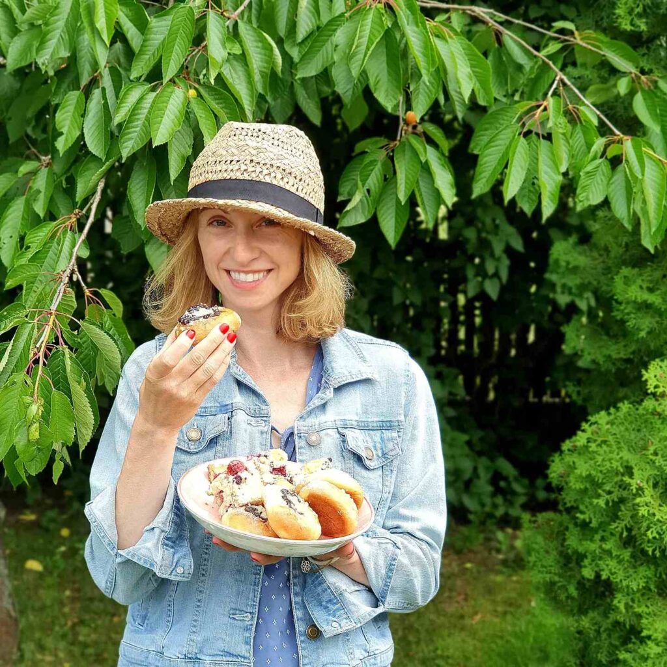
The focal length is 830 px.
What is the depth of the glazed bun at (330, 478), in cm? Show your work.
Edges: (303, 475), (364, 496)
Real span ≈ 11.2 cm
Span in the image = √((364 − 303)² + (496 − 475)²) = 65 px
Depth = focal length × real span / span in the image = 830 × 11.2 / 65 = 143.0 cm
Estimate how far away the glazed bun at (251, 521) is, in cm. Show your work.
Edges: (220, 521), (272, 529)
Real span ≈ 8.6 cm
Span in the image = √((272 − 220)² + (529 − 521)²) = 53 px
Depth = focal length × real span / span in the image = 830 × 8.6 / 53 = 134.7 cm
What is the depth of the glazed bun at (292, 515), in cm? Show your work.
Edges: (266, 515), (317, 515)
Real span ≈ 8.3 cm
Span in the image = 317 − 266 = 51 px
Depth = focal length × real span / span in the image = 830 × 8.3 / 51 = 135.1 cm
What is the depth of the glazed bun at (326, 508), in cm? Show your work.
Edges: (316, 480), (347, 535)
Real span ≈ 10.6 cm
Span in the image = √((347 − 316)² + (535 − 480)²) = 63 px
Depth = focal length × real span / span in the image = 830 × 10.6 / 63 = 139.7 cm
